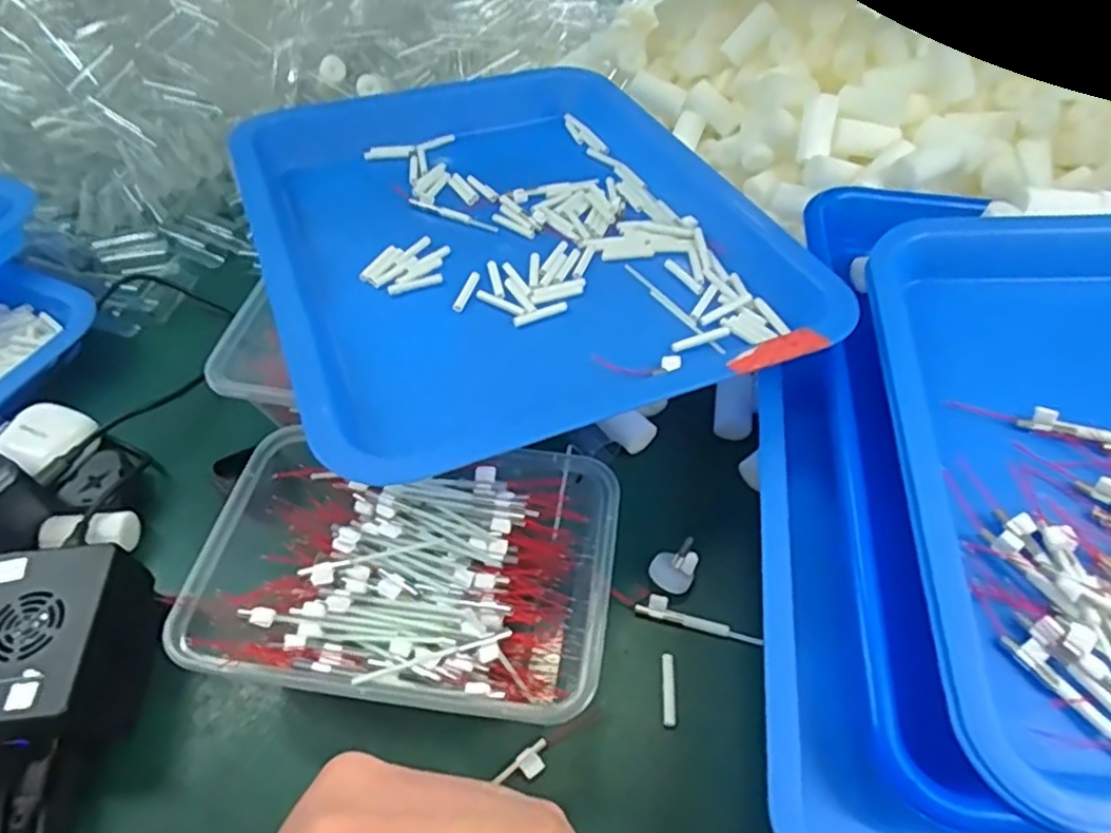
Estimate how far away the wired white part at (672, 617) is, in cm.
33.4
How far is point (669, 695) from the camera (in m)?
0.312
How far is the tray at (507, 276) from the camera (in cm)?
41.9
